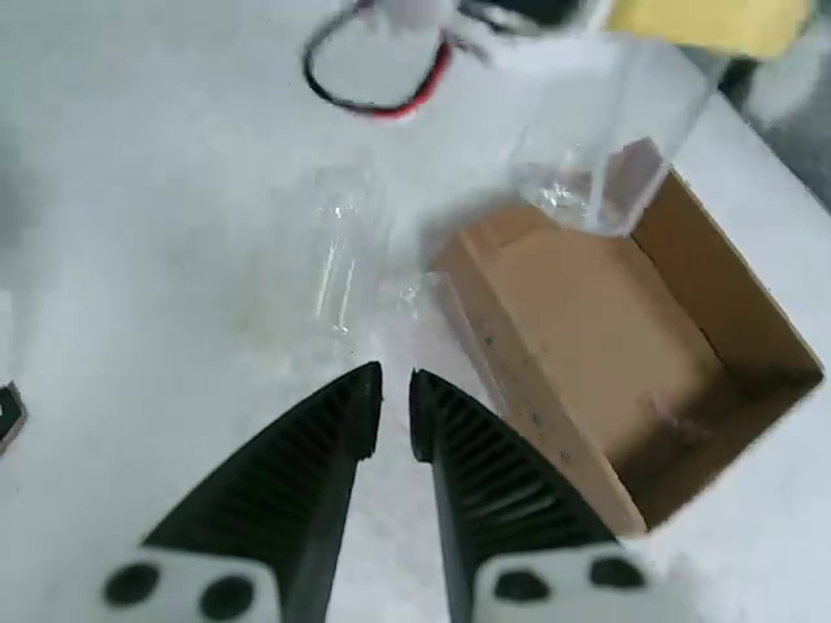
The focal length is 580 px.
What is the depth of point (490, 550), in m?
0.084
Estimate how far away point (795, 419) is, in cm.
33.2
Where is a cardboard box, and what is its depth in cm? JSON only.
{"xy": [642, 353], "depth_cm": 32.3}
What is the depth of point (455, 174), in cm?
33.8
